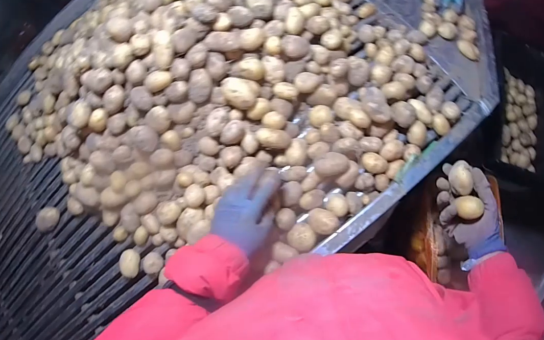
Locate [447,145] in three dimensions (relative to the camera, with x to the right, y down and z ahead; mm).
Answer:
(326, -51, 520)

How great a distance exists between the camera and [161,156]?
53.9cm

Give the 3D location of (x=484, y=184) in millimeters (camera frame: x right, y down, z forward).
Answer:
(329, 16, 407)

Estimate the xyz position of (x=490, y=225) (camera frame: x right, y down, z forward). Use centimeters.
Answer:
(34.4, 7.9, 40.0)

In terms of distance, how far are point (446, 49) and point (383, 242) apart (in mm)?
599

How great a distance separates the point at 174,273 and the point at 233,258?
0.277 feet

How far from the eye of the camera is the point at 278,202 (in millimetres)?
544

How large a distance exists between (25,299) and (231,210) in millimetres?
710

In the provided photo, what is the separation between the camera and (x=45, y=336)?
0.583 metres

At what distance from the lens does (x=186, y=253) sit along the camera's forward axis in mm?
403

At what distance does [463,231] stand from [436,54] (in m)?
0.405

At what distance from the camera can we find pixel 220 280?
37.4 centimetres

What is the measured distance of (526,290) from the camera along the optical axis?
12.35 inches

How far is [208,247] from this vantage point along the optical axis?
1.385ft

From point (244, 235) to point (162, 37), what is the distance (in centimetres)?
35.1

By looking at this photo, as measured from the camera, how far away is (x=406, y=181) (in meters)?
0.503

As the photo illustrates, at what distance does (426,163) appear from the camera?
1.672 feet

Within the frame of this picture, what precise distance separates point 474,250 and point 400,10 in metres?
0.560
